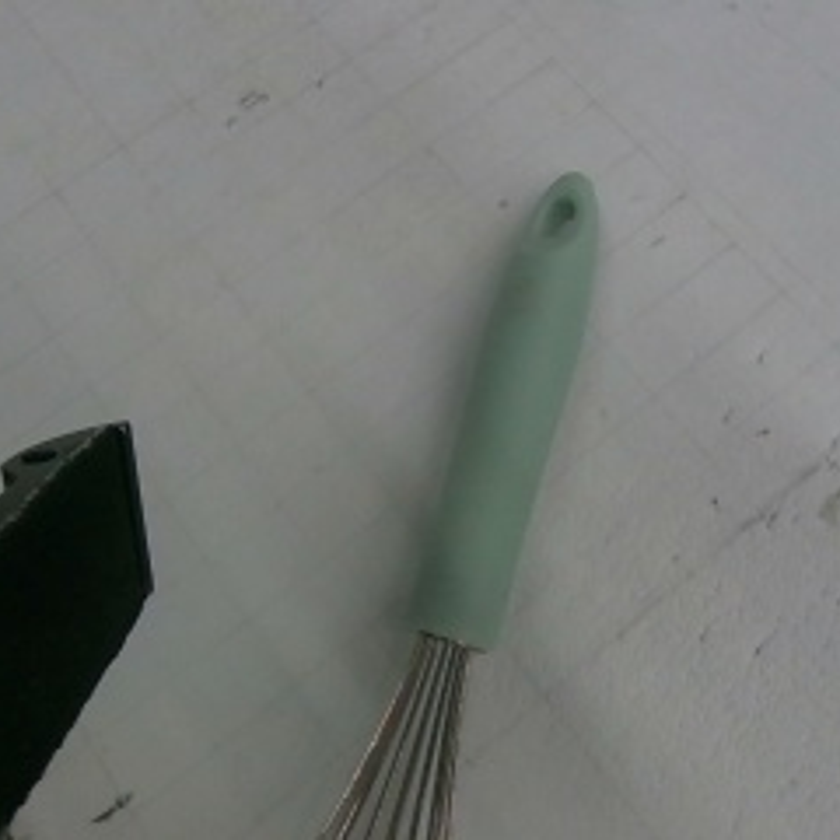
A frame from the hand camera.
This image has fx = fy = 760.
how wide the mint-green handle is? Round it. Answer: 2 centimetres
Depth estimate for the mint-green handle, please. Round it. Answer: 18 centimetres
